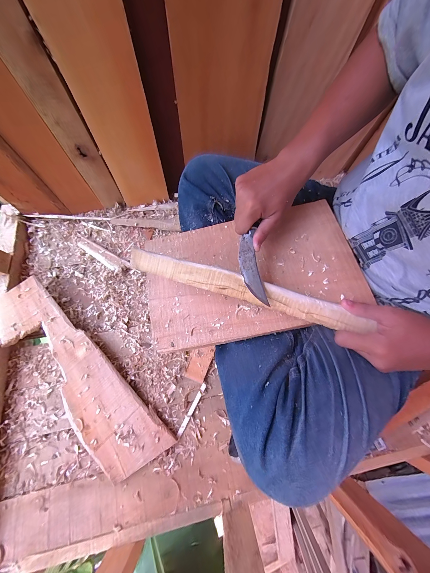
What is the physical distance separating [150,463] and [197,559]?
2.042 ft

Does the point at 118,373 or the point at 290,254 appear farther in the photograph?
the point at 118,373

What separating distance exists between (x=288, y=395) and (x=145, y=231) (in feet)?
1.609

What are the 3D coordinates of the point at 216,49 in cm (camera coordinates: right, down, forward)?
(0.3, -37.6, 32.9)

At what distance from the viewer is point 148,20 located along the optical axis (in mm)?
301

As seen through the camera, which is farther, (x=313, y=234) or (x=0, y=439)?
(x=0, y=439)

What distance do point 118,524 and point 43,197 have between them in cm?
69.0

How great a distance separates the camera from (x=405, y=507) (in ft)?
3.334

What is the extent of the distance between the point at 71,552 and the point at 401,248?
2.238 ft

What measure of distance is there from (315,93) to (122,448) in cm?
78.5

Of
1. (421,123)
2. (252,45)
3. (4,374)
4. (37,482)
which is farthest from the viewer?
(4,374)

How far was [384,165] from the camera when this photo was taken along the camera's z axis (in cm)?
26.2

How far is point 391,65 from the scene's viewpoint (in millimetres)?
254

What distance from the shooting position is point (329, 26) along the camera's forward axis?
1.083 feet

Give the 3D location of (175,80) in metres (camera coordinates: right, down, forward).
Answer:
(-0.067, -0.347, 0.352)

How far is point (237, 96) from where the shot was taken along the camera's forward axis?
40.0 centimetres

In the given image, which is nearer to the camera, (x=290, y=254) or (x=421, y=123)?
(x=421, y=123)

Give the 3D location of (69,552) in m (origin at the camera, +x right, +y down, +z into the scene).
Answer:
(-0.246, 0.448, 0.351)

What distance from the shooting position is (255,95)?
400mm

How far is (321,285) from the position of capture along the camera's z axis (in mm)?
309

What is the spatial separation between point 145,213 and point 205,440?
557 mm

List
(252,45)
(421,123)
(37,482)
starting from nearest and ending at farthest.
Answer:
(421,123) → (252,45) → (37,482)

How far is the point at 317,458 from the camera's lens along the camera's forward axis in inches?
8.34
